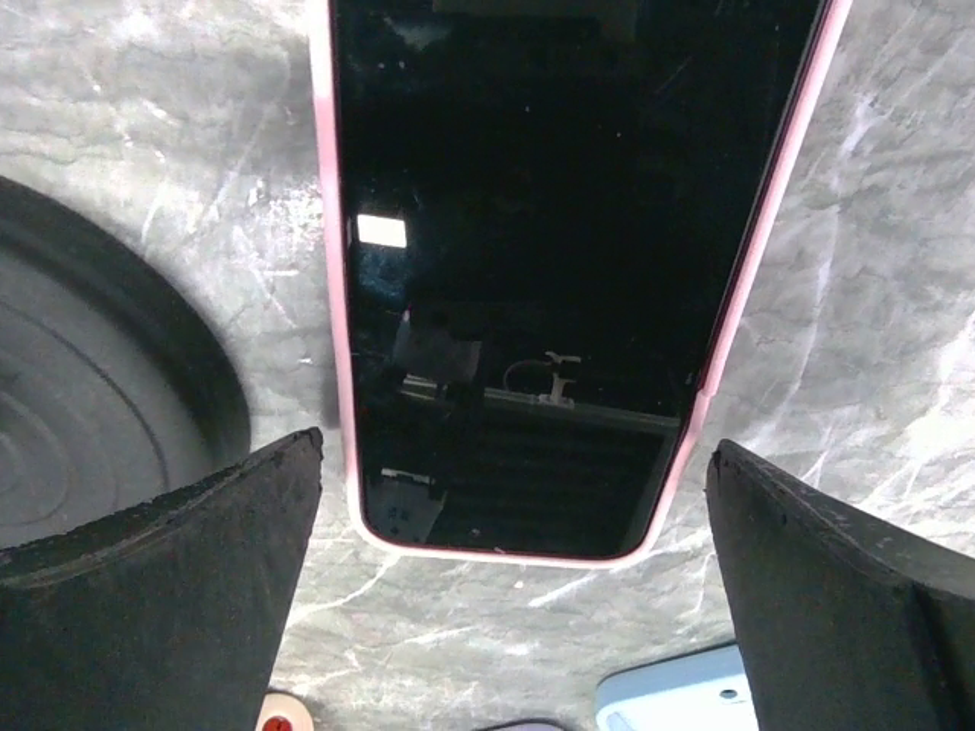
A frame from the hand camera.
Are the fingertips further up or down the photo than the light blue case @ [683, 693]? Up
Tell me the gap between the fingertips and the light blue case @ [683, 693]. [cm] About 12.3 centimetres
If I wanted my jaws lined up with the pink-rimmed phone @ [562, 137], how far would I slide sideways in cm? Right: 0.9 centimetres
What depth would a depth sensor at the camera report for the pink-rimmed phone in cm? About 10.3 centimetres
